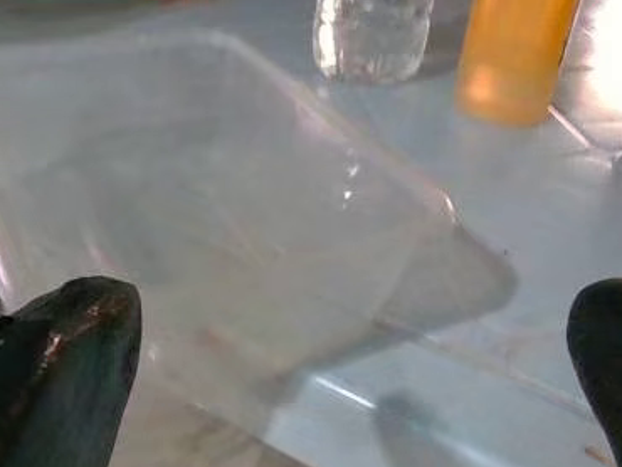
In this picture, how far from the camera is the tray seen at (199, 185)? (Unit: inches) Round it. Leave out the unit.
11

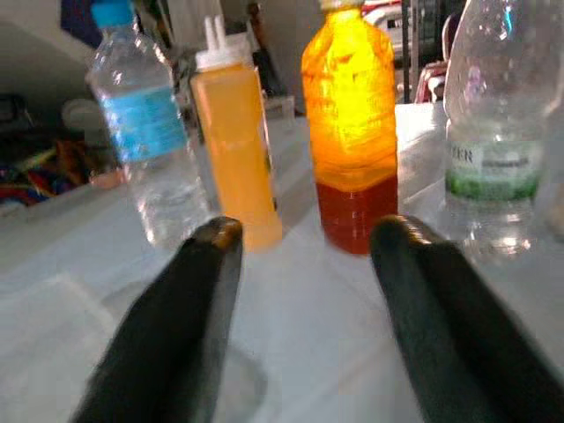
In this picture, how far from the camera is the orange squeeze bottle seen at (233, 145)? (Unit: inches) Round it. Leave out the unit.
11

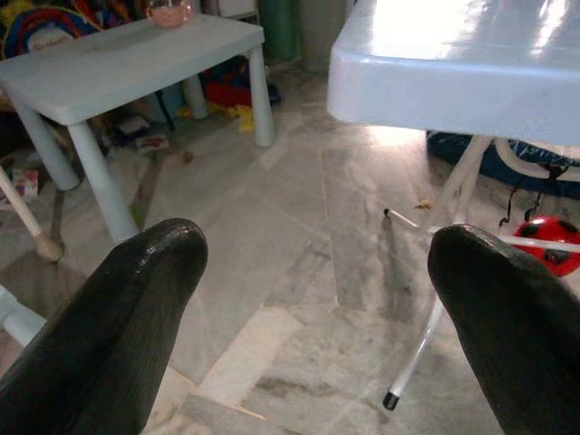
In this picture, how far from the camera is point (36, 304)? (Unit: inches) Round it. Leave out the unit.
38

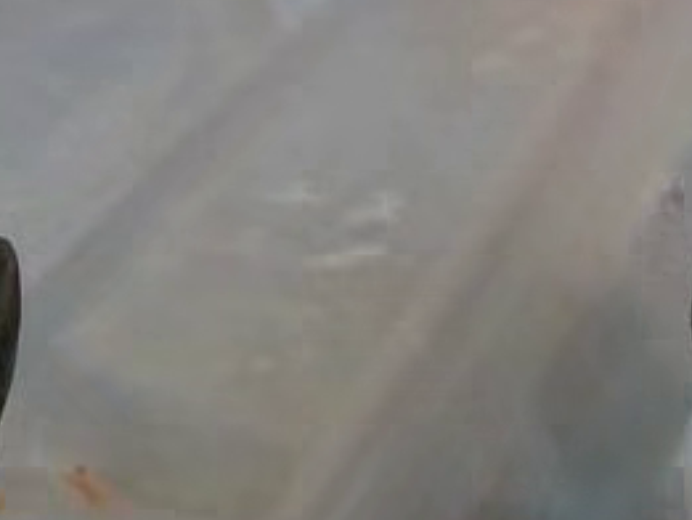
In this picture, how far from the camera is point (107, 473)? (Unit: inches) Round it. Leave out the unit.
6

